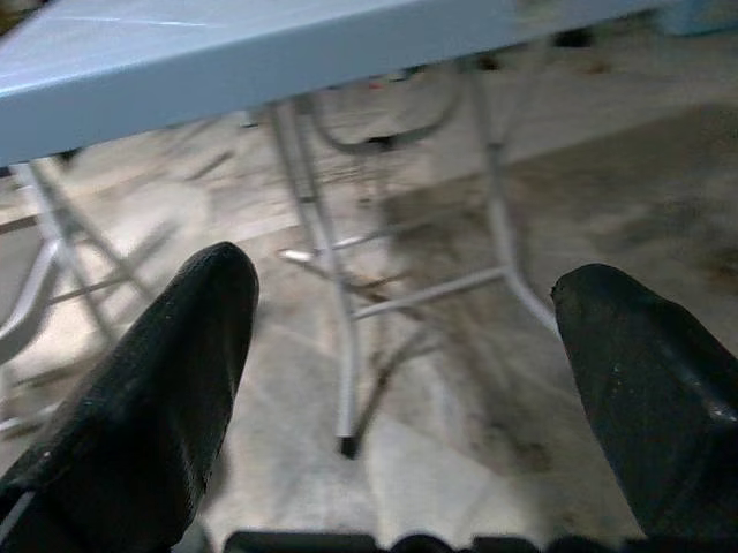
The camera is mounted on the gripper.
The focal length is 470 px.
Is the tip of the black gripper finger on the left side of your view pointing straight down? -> No, it points upward.
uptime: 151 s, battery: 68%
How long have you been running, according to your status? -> I have been running for 151 seconds.
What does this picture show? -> It shows a slightly blurry view past my gripper toward the underside of a folding table standing on a worn, stained floor.
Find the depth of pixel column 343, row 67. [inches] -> 12.0
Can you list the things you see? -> I see a light-colored tabletop, metal folding legs, part of what looks like a folding chair, a stained floor and two black gripper fingers.
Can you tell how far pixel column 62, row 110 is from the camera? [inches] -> 11.1
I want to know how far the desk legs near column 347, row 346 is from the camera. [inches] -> 34.4
